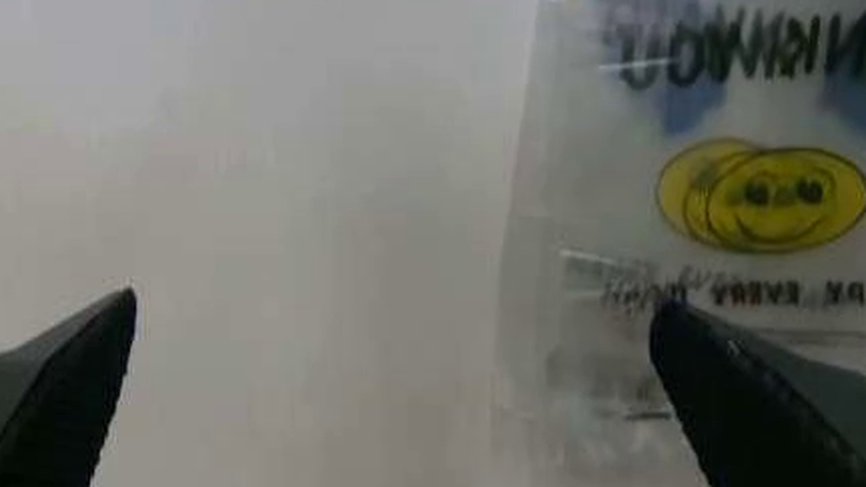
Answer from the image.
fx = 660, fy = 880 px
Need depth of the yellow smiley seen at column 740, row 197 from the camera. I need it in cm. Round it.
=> It's 49 cm away.
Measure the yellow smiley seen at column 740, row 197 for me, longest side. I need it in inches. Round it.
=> It measures roughly 6 in.
